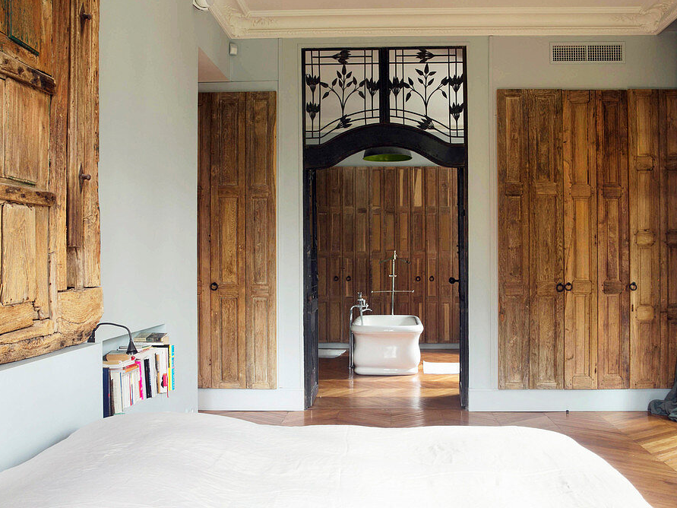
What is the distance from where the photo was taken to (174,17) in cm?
342

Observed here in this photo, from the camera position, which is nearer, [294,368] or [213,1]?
[213,1]

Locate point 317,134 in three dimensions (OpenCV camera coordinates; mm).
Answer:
(-184, -1095, 4999)

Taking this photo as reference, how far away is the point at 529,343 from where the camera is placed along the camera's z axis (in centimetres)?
460

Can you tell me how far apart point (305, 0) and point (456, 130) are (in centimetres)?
167

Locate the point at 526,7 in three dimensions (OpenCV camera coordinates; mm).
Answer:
(1574, -2058, 4507)

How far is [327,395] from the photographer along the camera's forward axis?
5234mm

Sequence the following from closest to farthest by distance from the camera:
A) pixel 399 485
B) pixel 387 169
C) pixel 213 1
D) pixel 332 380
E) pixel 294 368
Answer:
pixel 399 485 < pixel 213 1 < pixel 294 368 < pixel 332 380 < pixel 387 169

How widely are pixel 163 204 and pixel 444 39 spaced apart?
2.94 m

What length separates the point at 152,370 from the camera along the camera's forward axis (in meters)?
2.72

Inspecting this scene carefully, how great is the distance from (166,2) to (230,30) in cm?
147

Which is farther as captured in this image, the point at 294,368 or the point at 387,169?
the point at 387,169

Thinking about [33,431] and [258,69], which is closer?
[33,431]

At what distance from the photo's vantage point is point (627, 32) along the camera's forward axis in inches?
182

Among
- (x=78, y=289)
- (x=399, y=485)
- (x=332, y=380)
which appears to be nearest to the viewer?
(x=399, y=485)

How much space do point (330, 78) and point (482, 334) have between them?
2840 mm

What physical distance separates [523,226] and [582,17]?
1841 millimetres

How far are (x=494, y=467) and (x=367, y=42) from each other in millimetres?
4111

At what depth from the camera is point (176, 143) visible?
11.2 feet

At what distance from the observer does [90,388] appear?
7.04 ft

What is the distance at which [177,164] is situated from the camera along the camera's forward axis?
11.2 feet

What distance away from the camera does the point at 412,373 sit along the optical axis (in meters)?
6.29

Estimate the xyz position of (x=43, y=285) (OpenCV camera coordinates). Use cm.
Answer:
(-104, 11, 196)
